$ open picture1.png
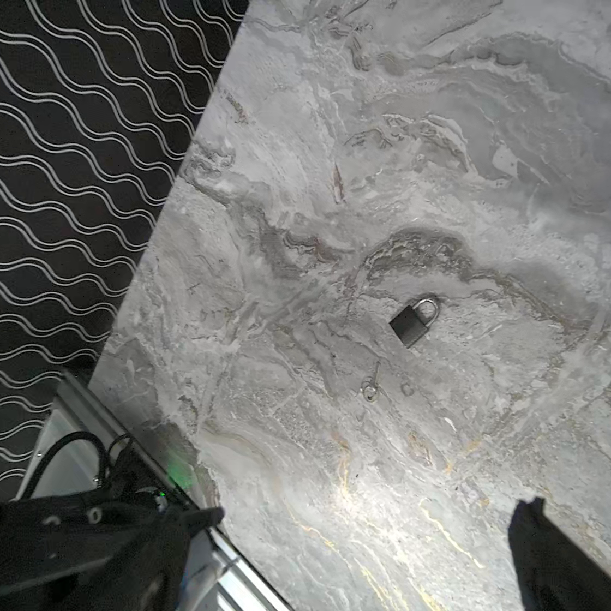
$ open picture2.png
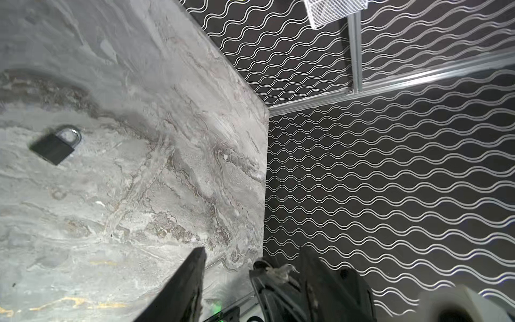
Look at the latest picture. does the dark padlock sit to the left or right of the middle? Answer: left
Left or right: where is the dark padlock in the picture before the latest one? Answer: right
